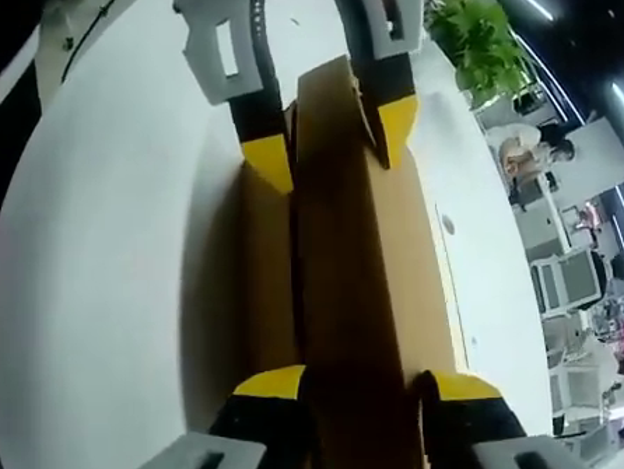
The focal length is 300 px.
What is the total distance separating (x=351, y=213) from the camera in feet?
0.43

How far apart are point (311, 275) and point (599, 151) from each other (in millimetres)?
5693

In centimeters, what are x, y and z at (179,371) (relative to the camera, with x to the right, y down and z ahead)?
(-9.8, 9.6, 18.0)

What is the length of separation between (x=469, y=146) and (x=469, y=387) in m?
0.89

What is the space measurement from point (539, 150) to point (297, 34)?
263.8 centimetres

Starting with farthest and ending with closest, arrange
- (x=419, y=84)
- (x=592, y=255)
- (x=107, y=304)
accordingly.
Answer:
1. (x=592, y=255)
2. (x=419, y=84)
3. (x=107, y=304)

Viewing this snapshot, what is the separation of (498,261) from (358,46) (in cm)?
65.9

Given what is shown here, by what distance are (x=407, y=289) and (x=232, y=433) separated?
0.305 ft

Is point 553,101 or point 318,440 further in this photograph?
point 553,101

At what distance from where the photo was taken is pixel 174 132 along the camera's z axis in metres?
0.24

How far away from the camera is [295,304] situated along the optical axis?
0.15m

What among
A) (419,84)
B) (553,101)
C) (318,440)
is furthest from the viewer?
(553,101)

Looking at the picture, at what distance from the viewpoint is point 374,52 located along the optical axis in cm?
11.8

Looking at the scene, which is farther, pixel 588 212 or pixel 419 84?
pixel 588 212

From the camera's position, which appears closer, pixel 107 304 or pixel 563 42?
pixel 107 304

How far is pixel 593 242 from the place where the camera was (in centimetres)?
329.5

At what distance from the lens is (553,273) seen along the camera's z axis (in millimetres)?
1787

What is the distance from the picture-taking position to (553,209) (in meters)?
2.43

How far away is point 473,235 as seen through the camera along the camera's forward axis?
550 millimetres

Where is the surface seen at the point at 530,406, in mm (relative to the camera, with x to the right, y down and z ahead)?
(533, 441, 492)

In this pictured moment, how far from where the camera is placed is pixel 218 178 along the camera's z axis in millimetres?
257

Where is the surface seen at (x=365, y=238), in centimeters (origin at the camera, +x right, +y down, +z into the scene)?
(2.3, 0.2, 12.4)

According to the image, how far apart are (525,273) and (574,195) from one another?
4.69m
